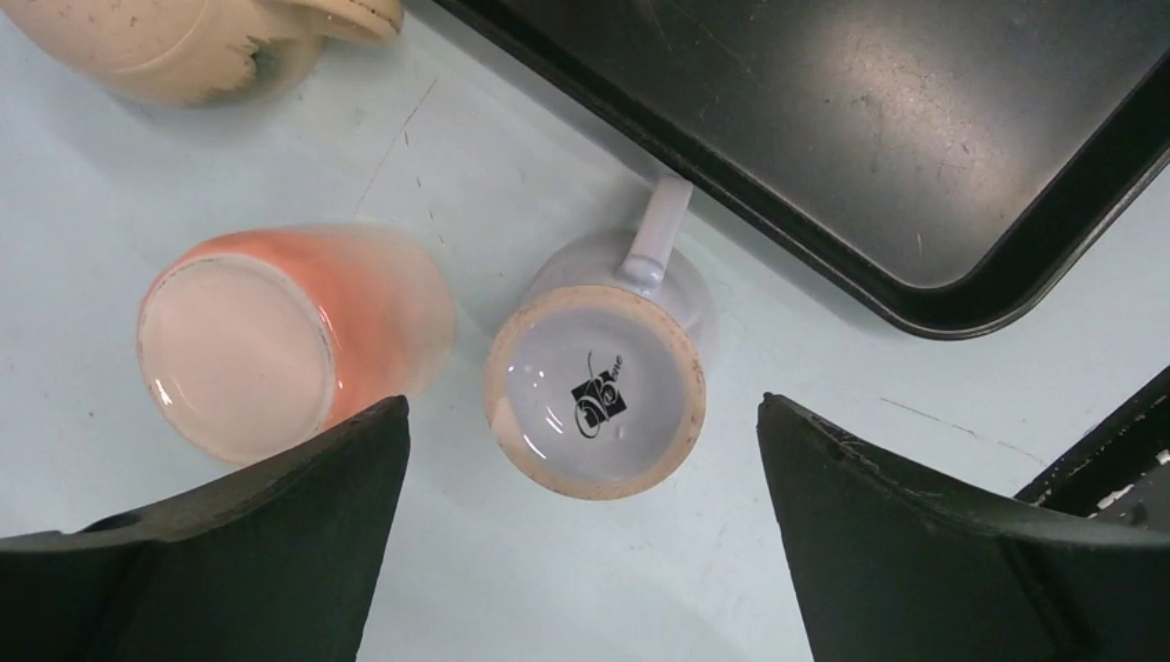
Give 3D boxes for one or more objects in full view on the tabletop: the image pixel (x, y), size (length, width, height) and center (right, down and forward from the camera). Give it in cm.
1. beige ceramic mug: [595, 388], [8.4, 7.4, 9.6], [1.1, -0.2, 21.6] cm

